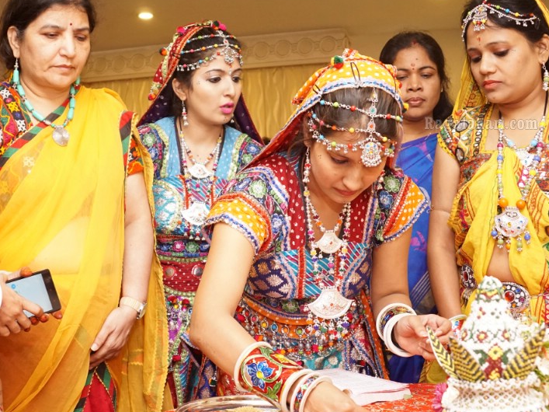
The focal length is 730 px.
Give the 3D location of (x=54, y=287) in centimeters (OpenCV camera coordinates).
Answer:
(-59, 22, 191)

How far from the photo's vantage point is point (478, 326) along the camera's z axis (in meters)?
1.06

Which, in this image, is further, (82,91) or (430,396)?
(82,91)

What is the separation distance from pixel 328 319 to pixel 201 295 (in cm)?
45

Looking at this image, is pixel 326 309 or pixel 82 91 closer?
pixel 326 309

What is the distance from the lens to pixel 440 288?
245 cm

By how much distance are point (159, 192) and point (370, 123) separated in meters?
1.18

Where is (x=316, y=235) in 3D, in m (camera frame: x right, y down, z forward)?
(0.11, 0.08, 1.99)

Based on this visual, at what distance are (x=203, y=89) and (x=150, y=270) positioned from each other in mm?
818

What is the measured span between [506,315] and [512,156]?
1.42 meters

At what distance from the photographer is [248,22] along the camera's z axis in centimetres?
713

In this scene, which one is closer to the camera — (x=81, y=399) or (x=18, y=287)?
(x=18, y=287)

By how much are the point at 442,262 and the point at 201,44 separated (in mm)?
1276

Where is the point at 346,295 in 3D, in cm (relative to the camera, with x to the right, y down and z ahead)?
(19, 24, 200)

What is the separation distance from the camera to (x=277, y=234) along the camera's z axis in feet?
6.29

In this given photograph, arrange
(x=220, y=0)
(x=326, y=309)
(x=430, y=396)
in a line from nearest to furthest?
1. (x=430, y=396)
2. (x=326, y=309)
3. (x=220, y=0)

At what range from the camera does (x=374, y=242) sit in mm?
2095

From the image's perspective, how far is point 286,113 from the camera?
7812 millimetres

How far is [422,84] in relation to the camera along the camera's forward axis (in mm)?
3476

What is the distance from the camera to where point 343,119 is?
5.88 feet

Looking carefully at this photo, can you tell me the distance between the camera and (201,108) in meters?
2.89

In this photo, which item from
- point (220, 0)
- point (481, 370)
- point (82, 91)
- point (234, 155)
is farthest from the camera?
point (220, 0)

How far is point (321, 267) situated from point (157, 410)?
0.82 metres
